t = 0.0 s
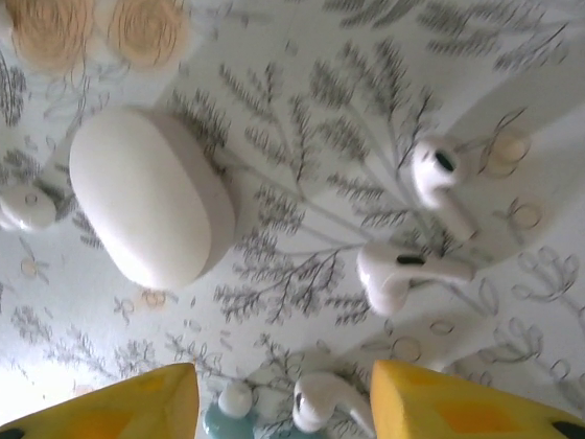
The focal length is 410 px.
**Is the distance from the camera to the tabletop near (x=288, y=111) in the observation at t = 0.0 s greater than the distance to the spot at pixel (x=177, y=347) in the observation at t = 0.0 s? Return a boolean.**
false

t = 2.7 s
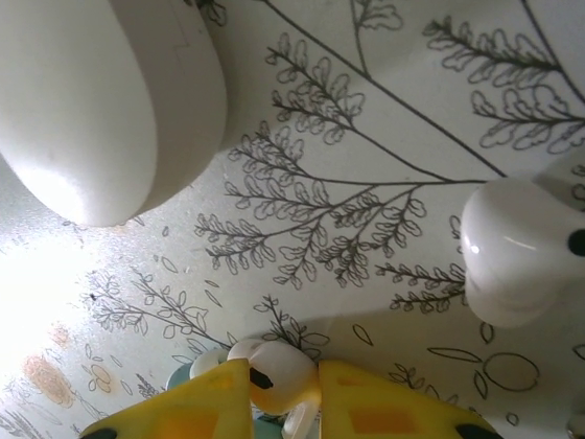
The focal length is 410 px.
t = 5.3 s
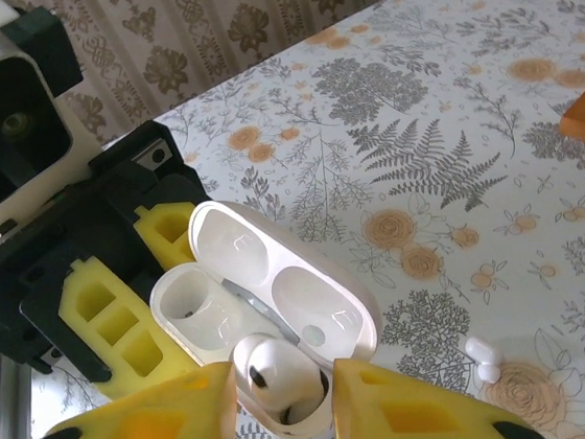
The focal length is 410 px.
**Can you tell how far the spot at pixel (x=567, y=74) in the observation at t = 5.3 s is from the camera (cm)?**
39.8 centimetres from the camera.

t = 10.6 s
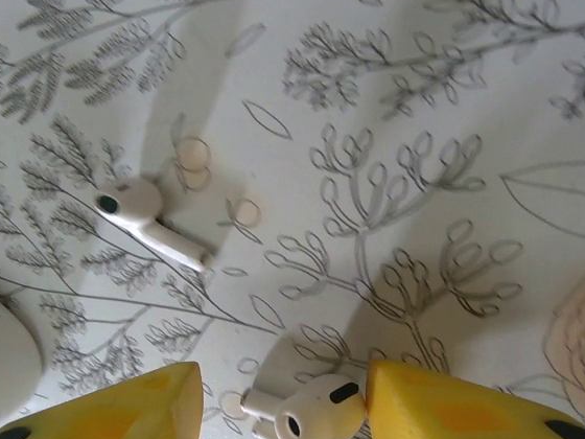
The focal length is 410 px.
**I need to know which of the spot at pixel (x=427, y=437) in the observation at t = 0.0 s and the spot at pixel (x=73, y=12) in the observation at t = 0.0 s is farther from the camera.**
I'd go with the spot at pixel (x=73, y=12) in the observation at t = 0.0 s.

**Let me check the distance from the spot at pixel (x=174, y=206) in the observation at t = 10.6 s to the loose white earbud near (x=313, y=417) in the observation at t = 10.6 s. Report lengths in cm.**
Around 6.2 centimetres.

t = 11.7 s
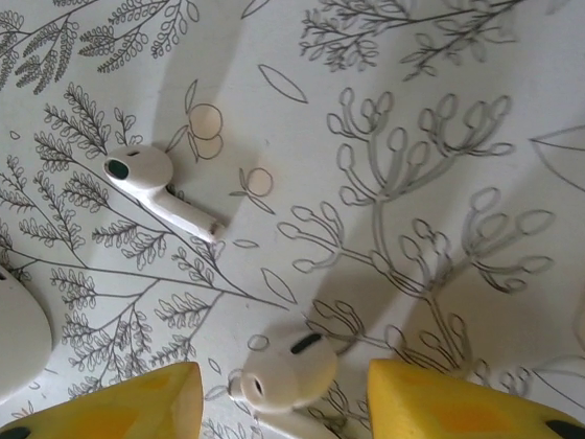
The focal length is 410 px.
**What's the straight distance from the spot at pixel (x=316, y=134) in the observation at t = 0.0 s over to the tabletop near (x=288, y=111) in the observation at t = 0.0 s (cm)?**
About 1.2 centimetres.

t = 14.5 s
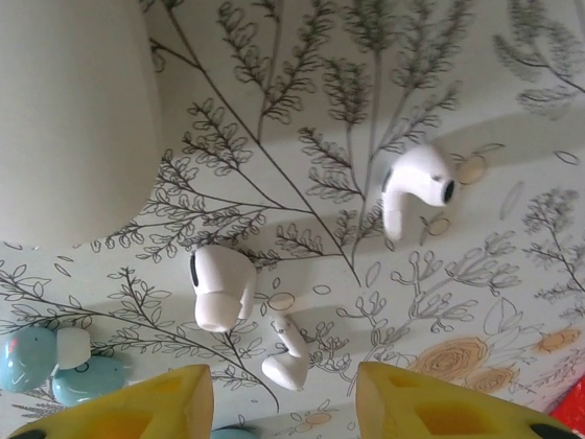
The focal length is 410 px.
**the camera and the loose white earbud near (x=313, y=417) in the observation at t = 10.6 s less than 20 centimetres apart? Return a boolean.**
true

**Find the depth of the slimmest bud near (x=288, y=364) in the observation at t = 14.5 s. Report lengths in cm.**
The depth is 14.5 centimetres.

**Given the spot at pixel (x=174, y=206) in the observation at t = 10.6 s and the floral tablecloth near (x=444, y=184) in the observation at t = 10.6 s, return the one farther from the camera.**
Probably the spot at pixel (x=174, y=206) in the observation at t = 10.6 s.

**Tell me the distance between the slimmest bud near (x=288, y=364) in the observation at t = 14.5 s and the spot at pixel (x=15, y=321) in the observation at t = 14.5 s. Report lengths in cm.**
About 8.8 centimetres apart.

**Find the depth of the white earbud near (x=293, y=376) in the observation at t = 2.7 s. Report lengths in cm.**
It's roughly 9.0 centimetres from the lens.

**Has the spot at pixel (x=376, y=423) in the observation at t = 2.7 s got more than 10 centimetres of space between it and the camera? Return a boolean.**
false

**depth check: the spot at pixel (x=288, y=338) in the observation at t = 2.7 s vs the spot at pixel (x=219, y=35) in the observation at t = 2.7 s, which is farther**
The more distant is the spot at pixel (x=288, y=338) in the observation at t = 2.7 s.

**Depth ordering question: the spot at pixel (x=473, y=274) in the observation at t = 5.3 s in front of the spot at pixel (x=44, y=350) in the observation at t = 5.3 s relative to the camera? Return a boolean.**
false

